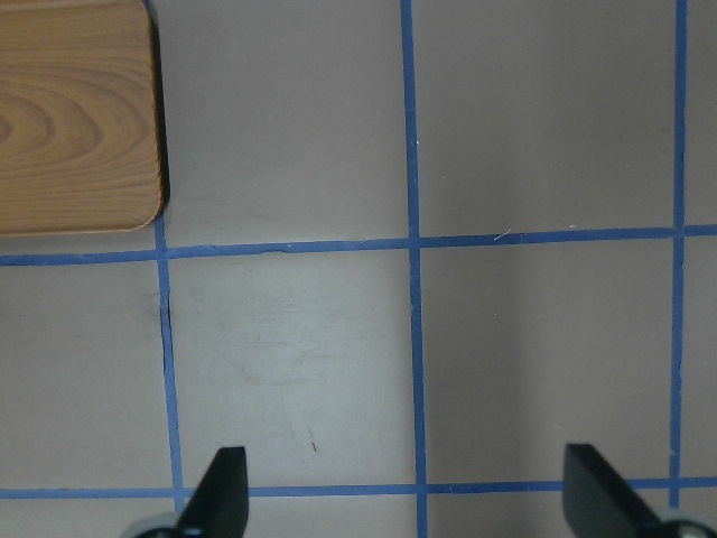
In this image, the depth of the spot at pixel 569,91 is roughly 18.4 inches.
By my estimate, the spot at pixel 47,128 is 19.2 inches from the camera.
Measured point to point, the spot at pixel 587,64 and the spot at pixel 47,128 are 19.8 inches apart.
The 3D distance between the spot at pixel 461,339 and the spot at pixel 622,77 comes to 10.9 inches.
The distance from the camera to the spot at pixel 587,64 is 18.3 inches.
The distance from the spot at pixel 122,316 to the spot at pixel 569,91 is 18.5 inches.
